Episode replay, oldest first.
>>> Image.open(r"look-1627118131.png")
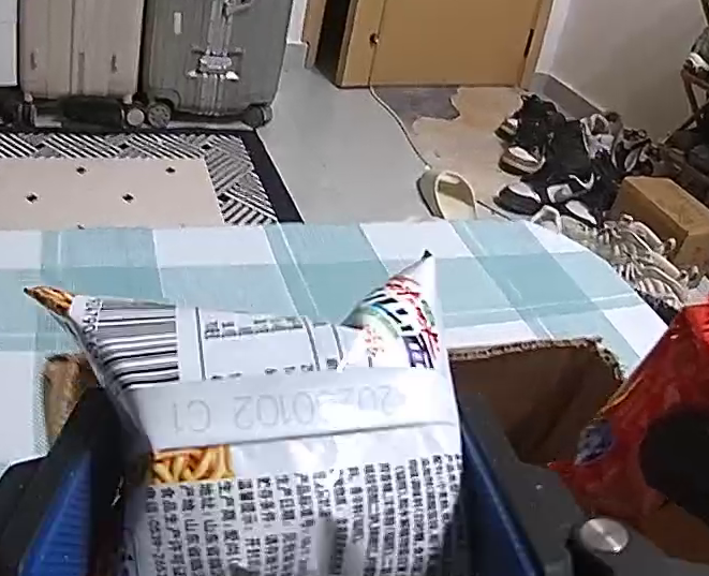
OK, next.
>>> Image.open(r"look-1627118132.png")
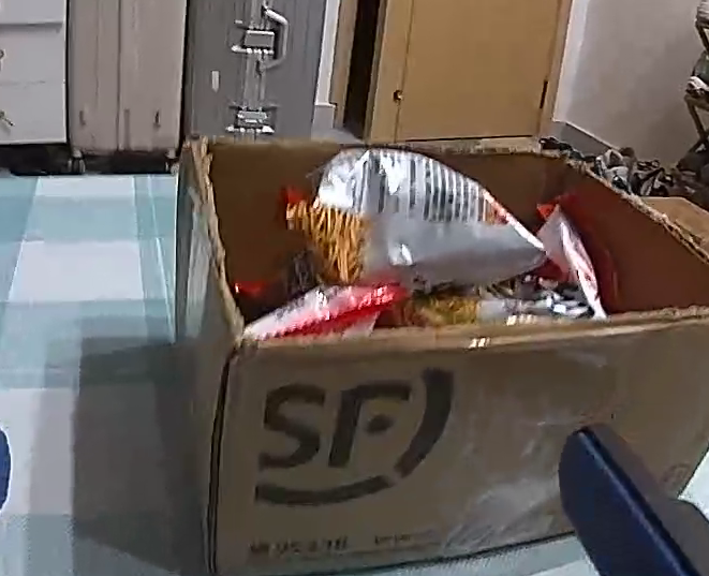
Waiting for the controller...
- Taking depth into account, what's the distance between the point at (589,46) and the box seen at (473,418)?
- 3495 mm.
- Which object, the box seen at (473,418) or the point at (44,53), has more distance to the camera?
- The point at (44,53).
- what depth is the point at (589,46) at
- 3232 mm.
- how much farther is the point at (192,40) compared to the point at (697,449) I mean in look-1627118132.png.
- 1718 mm.
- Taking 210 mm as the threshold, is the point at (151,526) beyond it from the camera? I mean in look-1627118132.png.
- Yes.
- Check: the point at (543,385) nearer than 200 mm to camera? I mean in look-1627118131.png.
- No.
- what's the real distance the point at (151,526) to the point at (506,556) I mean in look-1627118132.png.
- 174 mm.
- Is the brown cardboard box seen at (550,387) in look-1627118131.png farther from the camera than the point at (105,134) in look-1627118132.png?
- No.
